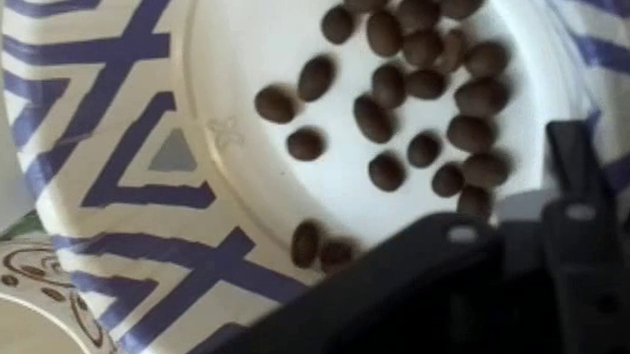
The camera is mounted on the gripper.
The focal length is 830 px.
(1) How much distance lies between point x=368, y=118 and the bowl located at x=97, y=142, point to point?
1. 14 cm
2. 7 cm
3. 3 cm
Solution: 2. 7 cm
(2) What's the depth to the bowl located at x=97, y=142?
1. 7 cm
2. 22 cm
3. 13 cm
4. 37 cm
Solution: 2. 22 cm
(3) From where this photo was taken, how far away is the beans located at x=419, y=50?
1. 13 cm
2. 8 cm
3. 20 cm
Solution: 3. 20 cm
(4) From the camera's viewpoint, is point x=367, y=285 closer in than point x=77, y=102?
1. No
2. Yes
Solution: 2. Yes
(5) Report the point-to-point distance between the beans located at x=419, y=50 and point x=405, y=236.
1. 12 cm
2. 9 cm
3. 4 cm
4. 6 cm
Solution: 2. 9 cm
(6) In this picture, how far from the camera is point x=405, y=236?
1. 12 cm
2. 26 cm
Solution: 1. 12 cm
